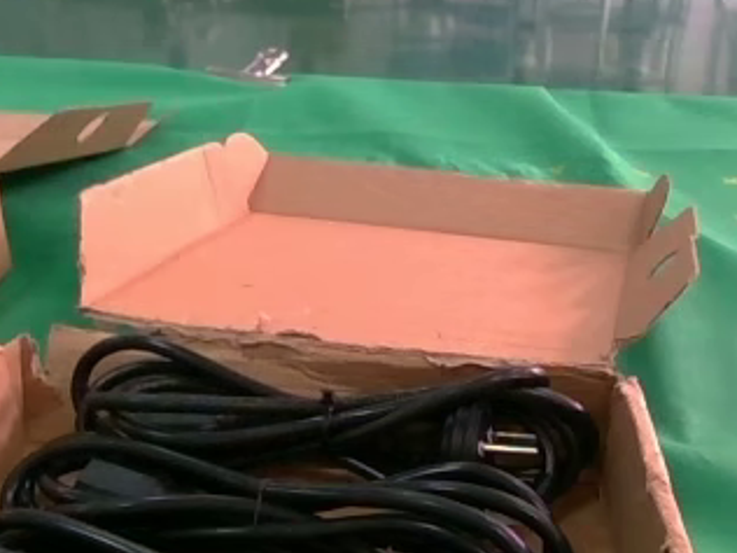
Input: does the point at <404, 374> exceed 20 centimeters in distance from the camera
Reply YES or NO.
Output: YES.
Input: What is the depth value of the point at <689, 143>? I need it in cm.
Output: About 62 centimeters.
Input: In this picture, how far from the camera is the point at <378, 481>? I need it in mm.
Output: I'd estimate 308 millimeters.
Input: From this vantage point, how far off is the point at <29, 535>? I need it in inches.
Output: Somewhere near 12 inches.
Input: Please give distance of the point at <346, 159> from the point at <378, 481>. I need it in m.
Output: Approximately 0.29 meters.
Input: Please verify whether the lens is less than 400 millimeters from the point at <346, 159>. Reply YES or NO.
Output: NO.
